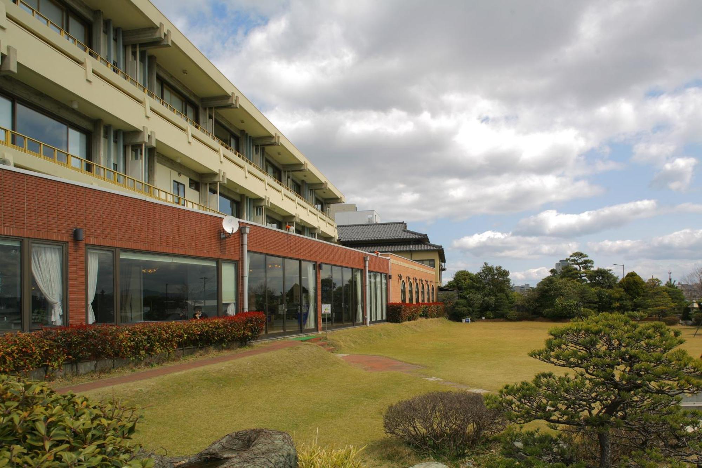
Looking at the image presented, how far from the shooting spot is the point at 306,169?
3466 centimetres

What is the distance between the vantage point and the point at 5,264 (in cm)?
980

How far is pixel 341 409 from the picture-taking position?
29.8 ft

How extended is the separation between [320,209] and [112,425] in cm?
4052

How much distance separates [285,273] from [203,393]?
10.7 metres

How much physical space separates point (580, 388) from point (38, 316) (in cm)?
1021

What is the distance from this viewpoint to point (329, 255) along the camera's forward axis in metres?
24.4

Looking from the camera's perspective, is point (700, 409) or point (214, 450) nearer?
point (214, 450)

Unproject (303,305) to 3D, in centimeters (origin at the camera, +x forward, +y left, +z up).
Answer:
(2130, 201, -305)

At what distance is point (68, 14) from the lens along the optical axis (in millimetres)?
15445

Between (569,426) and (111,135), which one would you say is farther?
(111,135)

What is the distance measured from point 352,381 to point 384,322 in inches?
815

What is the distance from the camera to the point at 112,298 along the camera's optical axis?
39.6 ft

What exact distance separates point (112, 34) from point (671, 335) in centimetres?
1827

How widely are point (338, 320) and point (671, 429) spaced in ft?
67.9

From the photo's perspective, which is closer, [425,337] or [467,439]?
[467,439]

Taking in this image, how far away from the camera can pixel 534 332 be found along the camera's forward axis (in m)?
33.9

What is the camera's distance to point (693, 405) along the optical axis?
26.3ft

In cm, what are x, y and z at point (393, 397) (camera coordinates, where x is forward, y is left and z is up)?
(1016, -87, -334)

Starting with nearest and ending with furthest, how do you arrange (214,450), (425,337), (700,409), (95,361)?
(214,450)
(700,409)
(95,361)
(425,337)

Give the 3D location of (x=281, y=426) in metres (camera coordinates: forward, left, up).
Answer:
(7.78, 1.09, -3.00)

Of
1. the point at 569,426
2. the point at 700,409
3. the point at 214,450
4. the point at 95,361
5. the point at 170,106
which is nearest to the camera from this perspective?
the point at 214,450

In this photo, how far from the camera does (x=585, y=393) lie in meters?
5.37
